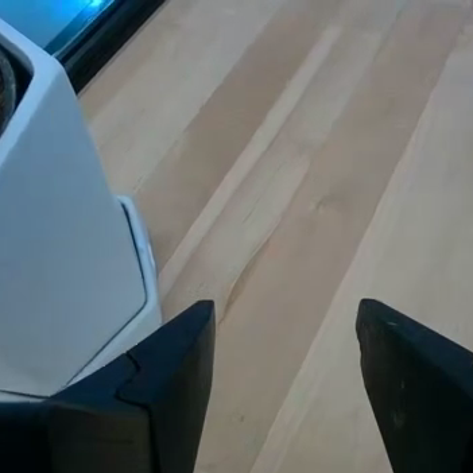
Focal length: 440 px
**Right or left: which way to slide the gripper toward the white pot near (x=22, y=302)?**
Should be left.

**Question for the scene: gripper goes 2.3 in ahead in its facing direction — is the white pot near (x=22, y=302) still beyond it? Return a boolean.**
false

